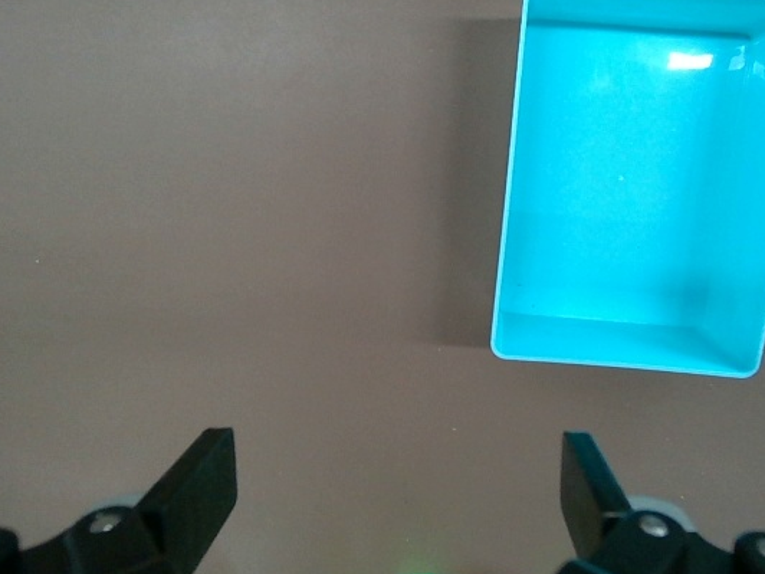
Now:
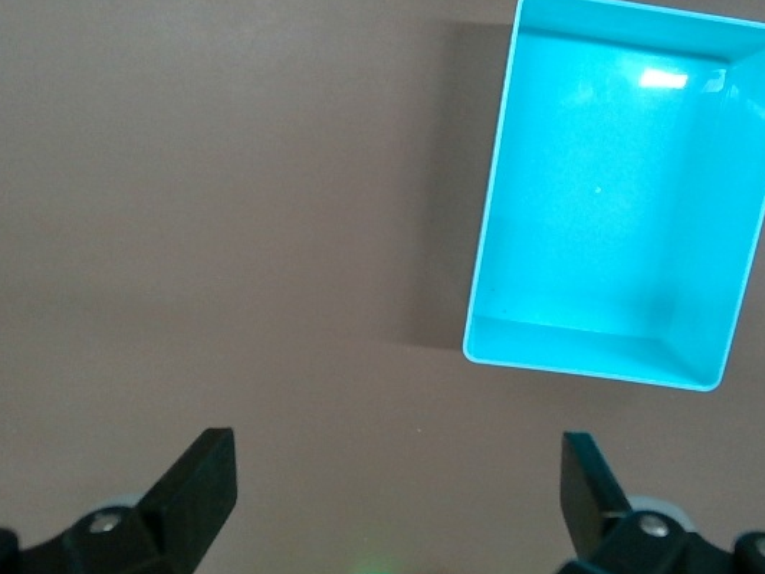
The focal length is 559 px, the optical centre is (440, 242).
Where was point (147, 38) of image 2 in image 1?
[167, 59]
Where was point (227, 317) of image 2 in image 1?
[260, 326]
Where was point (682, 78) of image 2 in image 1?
[701, 58]
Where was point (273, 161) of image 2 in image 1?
[295, 171]
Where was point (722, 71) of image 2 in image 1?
[743, 47]
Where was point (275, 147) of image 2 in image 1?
[295, 156]
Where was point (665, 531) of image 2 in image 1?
on the gripper
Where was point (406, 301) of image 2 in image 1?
[433, 301]
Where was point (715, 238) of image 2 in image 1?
[745, 220]
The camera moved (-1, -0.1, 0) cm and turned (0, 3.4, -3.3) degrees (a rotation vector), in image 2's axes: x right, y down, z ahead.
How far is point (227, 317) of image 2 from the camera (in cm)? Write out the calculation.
In image 1: (260, 326)
Lens distortion: small
Corrected for the turn = (260, 326) rotated by (0, -3.4, 3.3) degrees = (218, 316)
Disparity in x = 218 − 227 = -9 px, too small to triangulate
Depth by eye ≈ 59.8 cm
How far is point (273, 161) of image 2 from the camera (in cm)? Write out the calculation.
In image 1: (295, 171)
Lens distortion: small
Corrected for the turn = (295, 171) rotated by (0, -3.4, 3.3) degrees = (263, 160)
Disparity in x = 263 − 273 = -10 px
Pixels from centre = 263 − 440 = -177 px
Depth = (focal length × move right − pixels from centre × move ahead) ÷ disparity = (559 × (-1) − (-177) × 0) ÷ (-10) = (-559 − 0) ÷ (-10) = -559 ÷ (-10) = 55.9 cm
